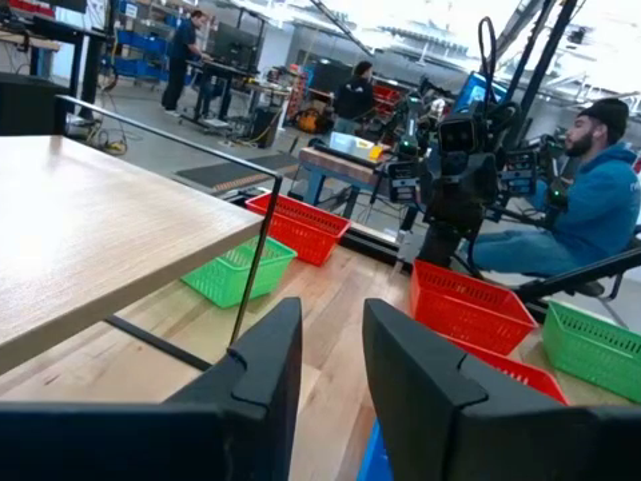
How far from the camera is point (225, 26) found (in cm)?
350.1

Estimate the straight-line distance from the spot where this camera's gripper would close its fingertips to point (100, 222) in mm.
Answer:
166

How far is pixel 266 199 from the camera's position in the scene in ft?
2.334

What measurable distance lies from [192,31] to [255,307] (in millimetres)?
3535

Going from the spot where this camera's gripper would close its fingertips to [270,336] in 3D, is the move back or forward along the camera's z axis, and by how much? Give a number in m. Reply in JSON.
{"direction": "back", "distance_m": 0.029}

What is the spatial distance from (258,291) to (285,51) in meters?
3.684

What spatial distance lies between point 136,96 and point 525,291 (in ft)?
12.000

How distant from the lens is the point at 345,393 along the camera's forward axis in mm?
389

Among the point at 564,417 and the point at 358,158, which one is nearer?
the point at 564,417

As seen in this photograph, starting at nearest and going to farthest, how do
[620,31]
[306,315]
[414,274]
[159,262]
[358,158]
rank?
[159,262], [306,315], [414,274], [358,158], [620,31]

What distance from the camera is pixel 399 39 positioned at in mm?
3525

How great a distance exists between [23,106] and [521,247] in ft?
8.526

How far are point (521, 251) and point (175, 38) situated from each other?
3.451 meters

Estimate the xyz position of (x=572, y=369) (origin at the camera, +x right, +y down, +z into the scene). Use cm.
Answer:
(32.8, 16.8, 57.4)

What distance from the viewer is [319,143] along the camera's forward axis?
2.088 metres

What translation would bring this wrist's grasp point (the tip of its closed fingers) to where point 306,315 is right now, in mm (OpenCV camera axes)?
(-22, 67, 388)

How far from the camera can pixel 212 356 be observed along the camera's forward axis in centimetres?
37.8

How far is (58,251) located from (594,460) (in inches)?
7.83

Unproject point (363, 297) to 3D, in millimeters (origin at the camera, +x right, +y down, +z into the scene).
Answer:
(58, 78, 596)

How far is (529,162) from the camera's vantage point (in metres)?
0.580

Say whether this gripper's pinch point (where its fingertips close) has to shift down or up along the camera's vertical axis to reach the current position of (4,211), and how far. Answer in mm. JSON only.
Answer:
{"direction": "up", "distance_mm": 34}

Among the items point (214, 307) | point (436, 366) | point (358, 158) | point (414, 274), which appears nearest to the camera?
point (436, 366)

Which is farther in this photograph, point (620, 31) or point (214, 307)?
point (620, 31)

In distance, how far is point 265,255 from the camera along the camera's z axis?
21.16 inches

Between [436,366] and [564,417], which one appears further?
[436,366]

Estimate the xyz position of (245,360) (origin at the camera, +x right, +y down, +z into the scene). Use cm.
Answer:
(-1.2, 2.0, 7.0)

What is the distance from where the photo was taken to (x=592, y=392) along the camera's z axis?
0.545 meters
